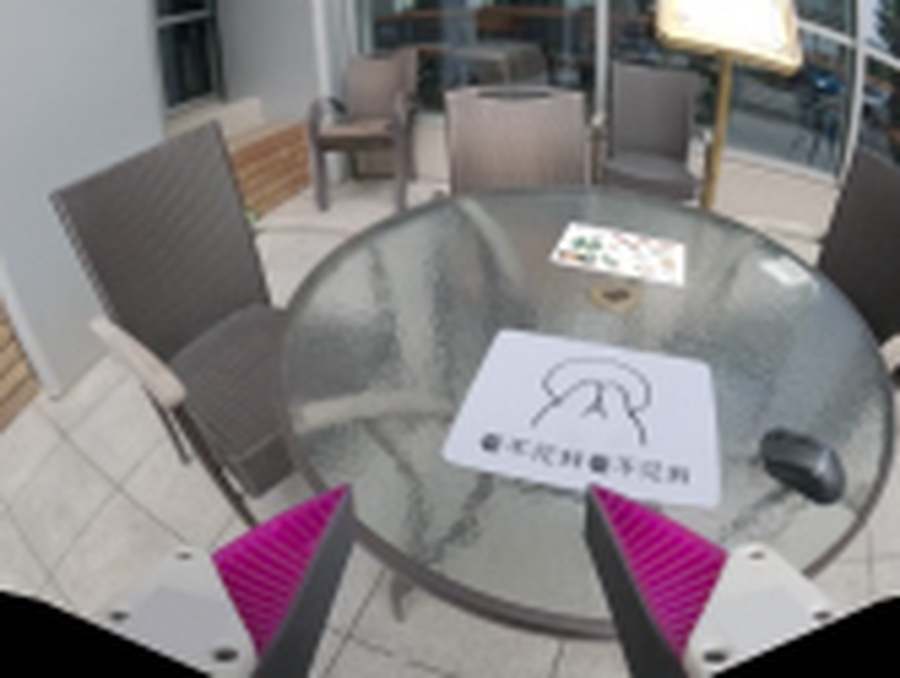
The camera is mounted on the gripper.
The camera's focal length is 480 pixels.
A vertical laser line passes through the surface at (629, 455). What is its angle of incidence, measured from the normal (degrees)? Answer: 1
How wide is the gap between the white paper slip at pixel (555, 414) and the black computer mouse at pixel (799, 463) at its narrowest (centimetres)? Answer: 4.2
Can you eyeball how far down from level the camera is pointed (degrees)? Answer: 38
